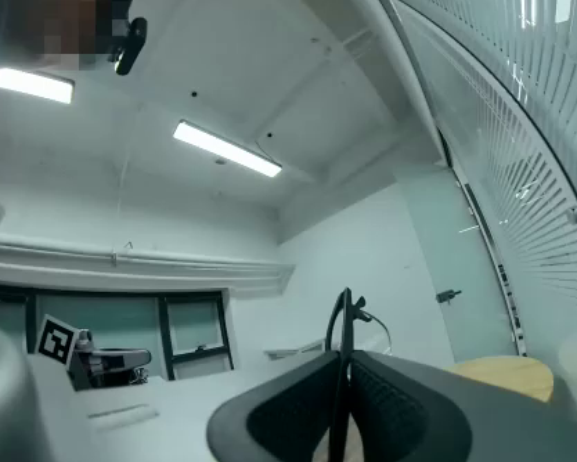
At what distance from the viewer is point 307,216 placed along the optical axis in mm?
3610

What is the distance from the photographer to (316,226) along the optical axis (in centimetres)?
333.1

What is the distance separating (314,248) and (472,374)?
2802mm

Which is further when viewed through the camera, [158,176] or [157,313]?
[158,176]

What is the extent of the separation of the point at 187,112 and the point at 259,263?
213.0cm

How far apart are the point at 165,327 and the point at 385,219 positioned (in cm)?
325.6

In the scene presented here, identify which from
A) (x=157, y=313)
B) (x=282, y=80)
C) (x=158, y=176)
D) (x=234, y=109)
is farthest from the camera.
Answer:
(x=158, y=176)

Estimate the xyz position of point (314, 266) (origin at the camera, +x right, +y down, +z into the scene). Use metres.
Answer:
(0.400, 0.552, 3.228)

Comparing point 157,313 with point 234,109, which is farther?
point 157,313

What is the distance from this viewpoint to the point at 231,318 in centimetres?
297.5

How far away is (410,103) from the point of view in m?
2.26

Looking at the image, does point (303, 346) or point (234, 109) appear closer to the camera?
point (234, 109)

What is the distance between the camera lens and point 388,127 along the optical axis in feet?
8.35

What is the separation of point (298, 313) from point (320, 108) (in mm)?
3053

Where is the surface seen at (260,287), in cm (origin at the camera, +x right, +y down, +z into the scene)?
(-48.8, 93.7, 353.1)

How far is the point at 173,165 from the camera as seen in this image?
2842 millimetres

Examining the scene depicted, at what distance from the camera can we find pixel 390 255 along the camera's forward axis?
7.650 feet

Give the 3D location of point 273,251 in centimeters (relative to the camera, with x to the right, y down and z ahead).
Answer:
(-28.2, 36.2, 386.4)

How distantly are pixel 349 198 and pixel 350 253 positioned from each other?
85.8 centimetres

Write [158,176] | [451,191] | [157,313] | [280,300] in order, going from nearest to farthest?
[451,191] < [157,313] < [158,176] < [280,300]

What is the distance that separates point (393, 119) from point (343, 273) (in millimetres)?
2248

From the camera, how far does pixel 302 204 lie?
3770 millimetres

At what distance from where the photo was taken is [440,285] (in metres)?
1.28
